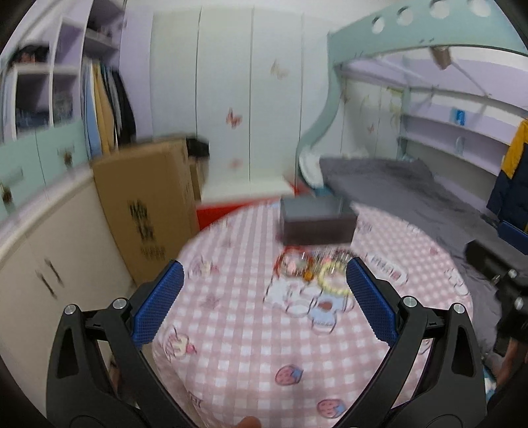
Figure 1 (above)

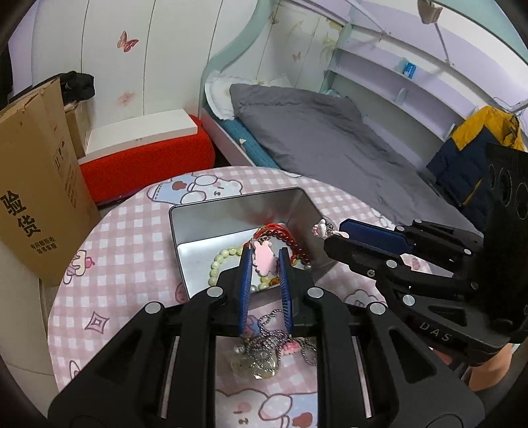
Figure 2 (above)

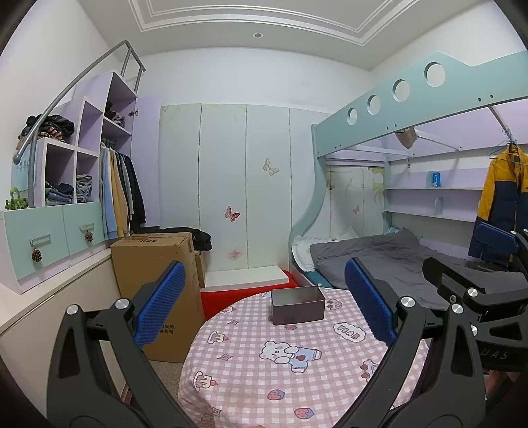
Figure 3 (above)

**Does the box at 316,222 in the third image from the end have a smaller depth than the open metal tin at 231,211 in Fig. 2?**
No.

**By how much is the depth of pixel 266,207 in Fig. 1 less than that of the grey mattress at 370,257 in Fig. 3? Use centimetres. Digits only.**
85.4

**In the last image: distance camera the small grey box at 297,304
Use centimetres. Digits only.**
47.7

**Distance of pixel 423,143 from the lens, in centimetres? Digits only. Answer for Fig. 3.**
143.3

